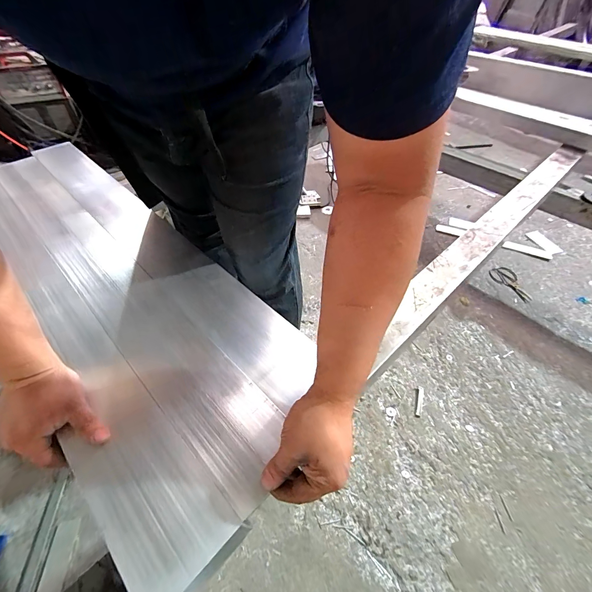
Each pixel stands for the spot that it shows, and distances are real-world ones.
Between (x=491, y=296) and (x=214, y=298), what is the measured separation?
1168 millimetres

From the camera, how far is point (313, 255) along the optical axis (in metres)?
1.336

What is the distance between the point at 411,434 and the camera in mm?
847

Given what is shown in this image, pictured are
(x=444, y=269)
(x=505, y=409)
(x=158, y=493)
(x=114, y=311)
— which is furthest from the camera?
(x=505, y=409)

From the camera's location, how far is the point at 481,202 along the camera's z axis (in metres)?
1.634

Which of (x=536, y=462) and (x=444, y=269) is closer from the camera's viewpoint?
(x=444, y=269)

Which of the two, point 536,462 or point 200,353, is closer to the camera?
point 200,353

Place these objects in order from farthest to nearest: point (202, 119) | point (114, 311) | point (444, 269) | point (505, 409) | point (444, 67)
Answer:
point (505, 409) > point (444, 269) > point (114, 311) > point (202, 119) > point (444, 67)

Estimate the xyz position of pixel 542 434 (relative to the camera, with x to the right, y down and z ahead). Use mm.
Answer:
(717, 401, 850)

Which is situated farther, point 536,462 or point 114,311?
point 536,462

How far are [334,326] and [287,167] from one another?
0.976ft

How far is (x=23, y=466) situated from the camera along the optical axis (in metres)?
0.792

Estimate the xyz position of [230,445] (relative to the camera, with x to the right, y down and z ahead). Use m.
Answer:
(-0.073, 0.168, 0.330)

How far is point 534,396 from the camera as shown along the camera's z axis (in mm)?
921

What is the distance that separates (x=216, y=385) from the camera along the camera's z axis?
0.375m

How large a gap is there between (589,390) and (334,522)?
2.990 feet

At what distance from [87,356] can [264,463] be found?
28.3cm

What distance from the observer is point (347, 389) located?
0.922ft

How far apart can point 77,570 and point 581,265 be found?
6.709ft

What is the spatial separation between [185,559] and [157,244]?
1.581 feet

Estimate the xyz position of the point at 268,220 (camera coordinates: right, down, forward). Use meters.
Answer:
(-0.049, -0.134, 0.520)

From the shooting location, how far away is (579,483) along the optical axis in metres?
0.773

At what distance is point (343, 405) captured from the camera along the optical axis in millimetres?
285
